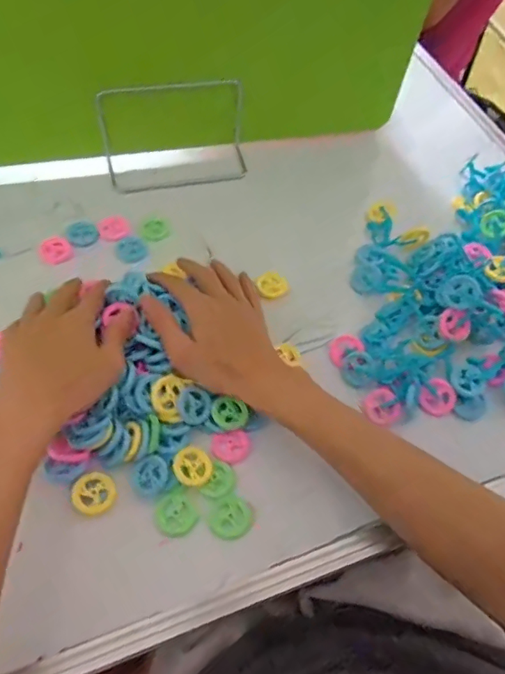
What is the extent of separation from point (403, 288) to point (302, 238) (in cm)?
18.5

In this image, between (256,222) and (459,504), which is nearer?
(459,504)

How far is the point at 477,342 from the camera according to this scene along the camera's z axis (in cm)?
46.5

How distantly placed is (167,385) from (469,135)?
1.804 ft

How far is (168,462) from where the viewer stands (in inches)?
15.04

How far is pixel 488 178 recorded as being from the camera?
0.587 metres

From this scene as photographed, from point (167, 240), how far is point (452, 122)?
454 mm

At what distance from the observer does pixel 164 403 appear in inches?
15.42

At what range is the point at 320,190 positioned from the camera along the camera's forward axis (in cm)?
61.6

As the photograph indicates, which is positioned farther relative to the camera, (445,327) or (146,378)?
(445,327)

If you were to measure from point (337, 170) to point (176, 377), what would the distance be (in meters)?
0.346

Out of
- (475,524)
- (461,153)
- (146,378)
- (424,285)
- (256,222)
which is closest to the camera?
(475,524)

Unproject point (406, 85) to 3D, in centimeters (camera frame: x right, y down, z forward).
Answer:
(23.1, -37.6, 76.6)

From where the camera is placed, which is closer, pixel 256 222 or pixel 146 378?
pixel 146 378

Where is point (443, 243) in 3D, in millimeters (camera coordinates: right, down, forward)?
(195, -95, 522)

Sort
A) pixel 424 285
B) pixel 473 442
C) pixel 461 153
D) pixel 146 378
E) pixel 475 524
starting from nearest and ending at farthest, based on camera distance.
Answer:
pixel 475 524 < pixel 146 378 < pixel 473 442 < pixel 424 285 < pixel 461 153

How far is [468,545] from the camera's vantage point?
340 mm

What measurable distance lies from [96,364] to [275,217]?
0.342m

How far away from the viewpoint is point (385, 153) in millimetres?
606

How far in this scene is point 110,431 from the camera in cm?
38.8

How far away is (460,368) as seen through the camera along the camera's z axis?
0.448 m

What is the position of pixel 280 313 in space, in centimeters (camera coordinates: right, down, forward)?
(3.5, -3.0, 64.9)
